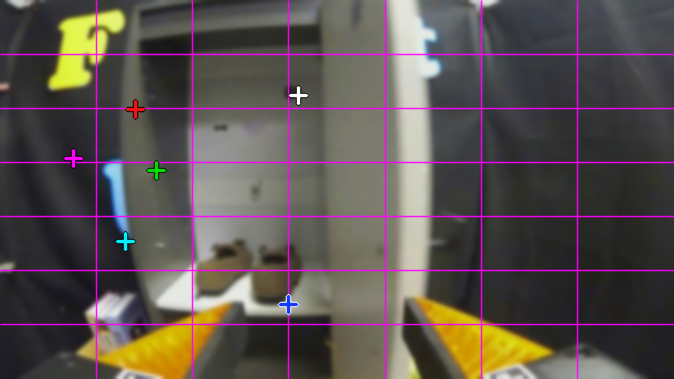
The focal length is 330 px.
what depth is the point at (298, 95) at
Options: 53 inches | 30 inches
30 inches
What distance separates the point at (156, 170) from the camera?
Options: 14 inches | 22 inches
22 inches
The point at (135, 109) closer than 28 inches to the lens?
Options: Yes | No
Yes
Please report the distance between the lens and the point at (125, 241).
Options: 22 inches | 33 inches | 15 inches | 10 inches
33 inches
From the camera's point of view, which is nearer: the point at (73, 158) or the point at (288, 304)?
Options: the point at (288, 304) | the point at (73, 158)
the point at (288, 304)
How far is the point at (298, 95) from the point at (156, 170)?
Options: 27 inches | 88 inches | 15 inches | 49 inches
15 inches
